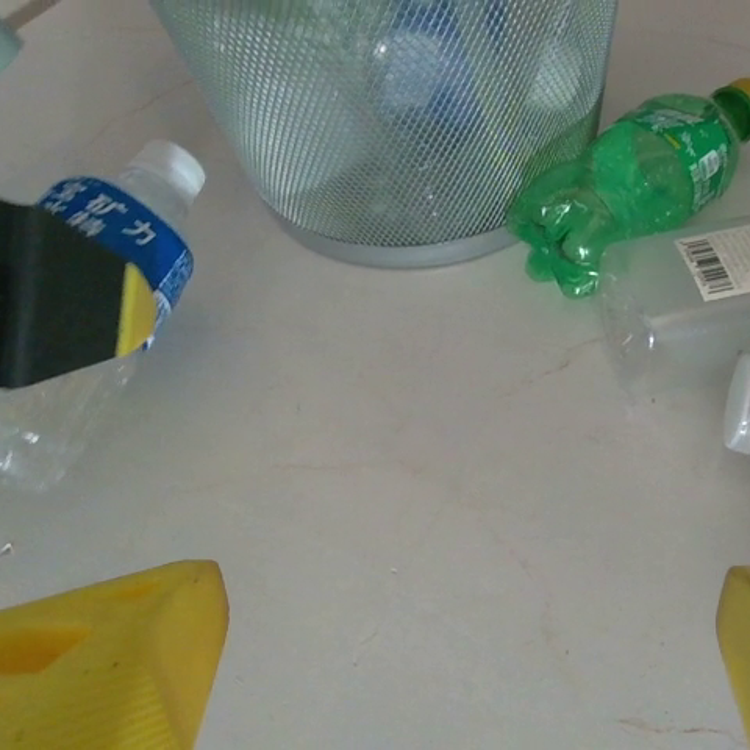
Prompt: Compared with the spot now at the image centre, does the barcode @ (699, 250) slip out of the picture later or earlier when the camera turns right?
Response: Later.

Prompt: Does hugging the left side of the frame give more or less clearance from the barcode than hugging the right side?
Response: More.

